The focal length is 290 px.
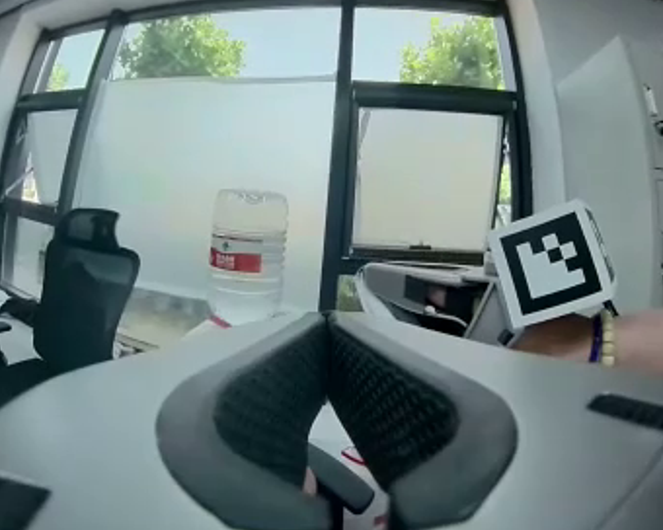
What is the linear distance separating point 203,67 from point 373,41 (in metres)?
1.13

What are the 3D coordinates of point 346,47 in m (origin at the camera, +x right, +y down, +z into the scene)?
(0.086, -1.165, 1.303)

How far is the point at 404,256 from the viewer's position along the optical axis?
1.52 metres

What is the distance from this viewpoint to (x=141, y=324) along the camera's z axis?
184.2 cm

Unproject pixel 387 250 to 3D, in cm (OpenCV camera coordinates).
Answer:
(29.3, -7.2, 156.8)

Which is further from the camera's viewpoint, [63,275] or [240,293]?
[63,275]

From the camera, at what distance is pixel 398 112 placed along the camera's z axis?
1.48 meters

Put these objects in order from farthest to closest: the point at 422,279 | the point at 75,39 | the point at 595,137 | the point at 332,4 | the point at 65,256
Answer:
the point at 75,39
the point at 332,4
the point at 65,256
the point at 595,137
the point at 422,279

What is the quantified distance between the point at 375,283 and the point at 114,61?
2.60 metres

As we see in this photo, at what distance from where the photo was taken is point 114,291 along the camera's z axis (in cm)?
113.5

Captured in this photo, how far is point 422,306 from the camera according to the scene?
0.24 metres

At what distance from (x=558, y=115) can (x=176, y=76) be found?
2251 mm

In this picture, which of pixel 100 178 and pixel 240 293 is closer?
pixel 240 293

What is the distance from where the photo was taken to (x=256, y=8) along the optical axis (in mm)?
1415

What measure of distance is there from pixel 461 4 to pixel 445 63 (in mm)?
466

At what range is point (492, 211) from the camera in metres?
1.57

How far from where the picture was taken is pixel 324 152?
1527 mm

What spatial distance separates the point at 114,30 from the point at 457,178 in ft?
8.92

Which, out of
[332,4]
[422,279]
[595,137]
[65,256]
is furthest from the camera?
[332,4]

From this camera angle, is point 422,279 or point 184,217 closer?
point 422,279

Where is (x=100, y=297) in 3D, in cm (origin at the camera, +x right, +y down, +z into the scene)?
(-99.3, 19.9, 113.7)

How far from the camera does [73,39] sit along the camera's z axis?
159.3 cm

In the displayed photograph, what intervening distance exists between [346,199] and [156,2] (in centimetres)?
205.2
